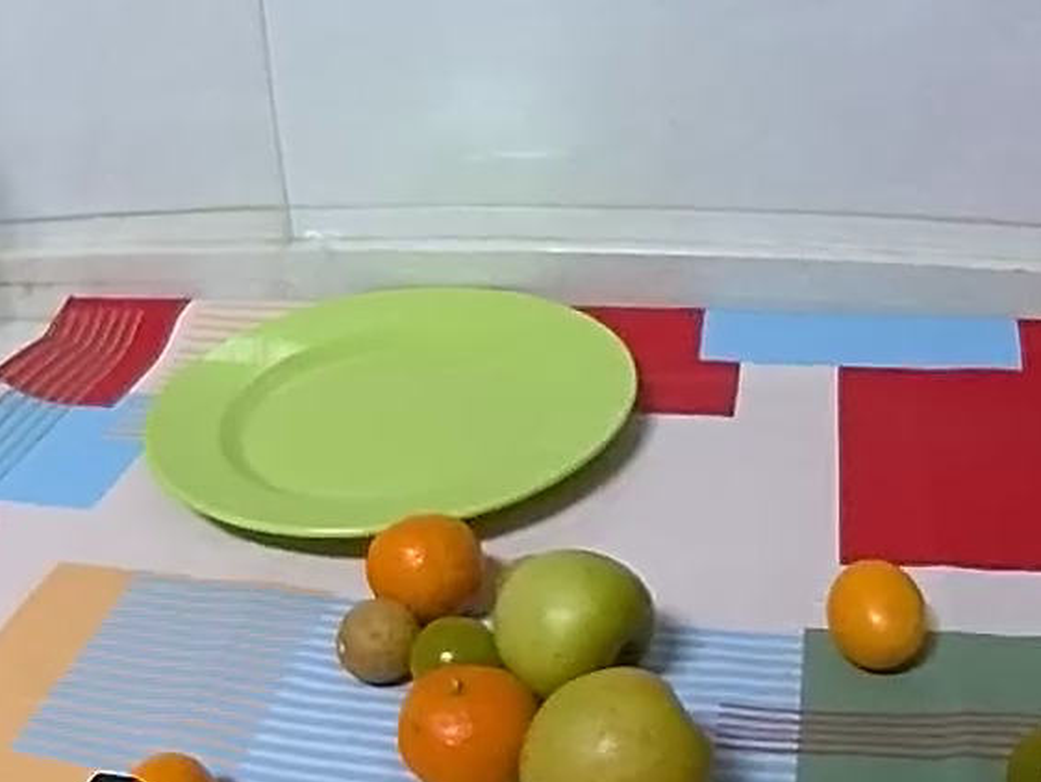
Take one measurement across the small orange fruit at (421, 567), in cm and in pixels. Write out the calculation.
Physical size: about 3.9 cm
Opposite edges: (368, 581), (480, 553)
Size in the image = sqrt((480 - 368)^2 + (581 - 553)^2) = 115 px
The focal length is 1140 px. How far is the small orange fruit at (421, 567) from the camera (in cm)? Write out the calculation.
Depth = focal length * physical size / size in the image = 1140 * 3.9 / 115 = 38.7 cm
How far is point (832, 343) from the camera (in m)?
0.552
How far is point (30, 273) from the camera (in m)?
0.622
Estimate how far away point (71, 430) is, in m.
0.512
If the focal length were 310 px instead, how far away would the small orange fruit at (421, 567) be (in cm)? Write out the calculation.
Depth = focal length * physical size / size in the image = 310 * 3.9 / 115 = 10.5 cm
